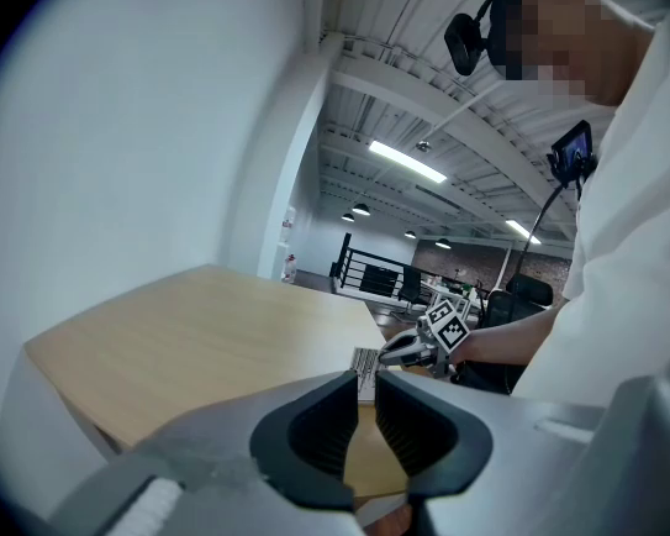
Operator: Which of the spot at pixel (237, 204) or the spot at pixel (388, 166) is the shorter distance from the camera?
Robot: the spot at pixel (237, 204)
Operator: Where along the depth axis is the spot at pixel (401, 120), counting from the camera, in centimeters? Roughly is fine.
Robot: 210 centimetres
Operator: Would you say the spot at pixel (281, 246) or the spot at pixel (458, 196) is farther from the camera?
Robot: the spot at pixel (458, 196)
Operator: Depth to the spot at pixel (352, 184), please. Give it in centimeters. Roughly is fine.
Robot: 443 centimetres
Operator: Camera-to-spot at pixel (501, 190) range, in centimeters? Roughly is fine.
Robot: 256 centimetres
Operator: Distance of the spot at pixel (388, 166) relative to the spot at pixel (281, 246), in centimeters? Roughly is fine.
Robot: 260 centimetres
